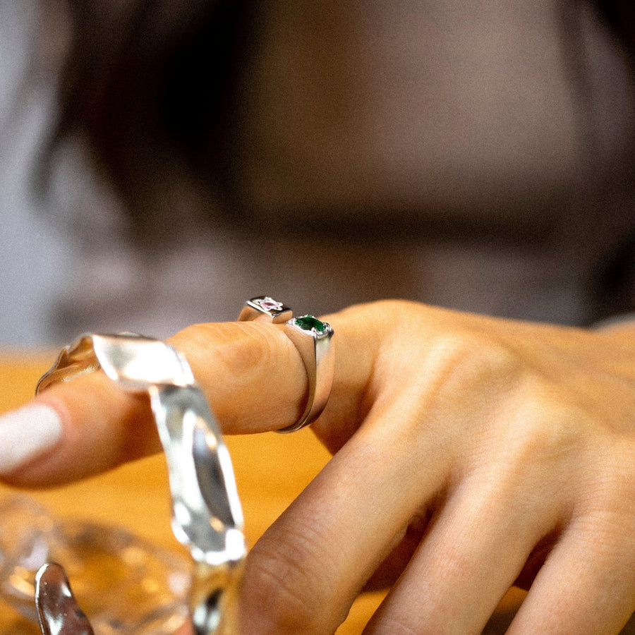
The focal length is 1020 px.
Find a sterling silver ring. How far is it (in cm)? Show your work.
Pixel: (307, 349)
Endpoints: (268, 295), (324, 406)
Span in pixels = √((324 − 268)² + (406 − 295)²) = 124 px
Actual span ≈ 2.1 cm
Depth = focal length × actual span / span in pixels = 1020 × 2.1 / 124 = 17.3 cm
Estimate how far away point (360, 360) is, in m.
0.189
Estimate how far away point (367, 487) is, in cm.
16.5
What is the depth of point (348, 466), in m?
0.168
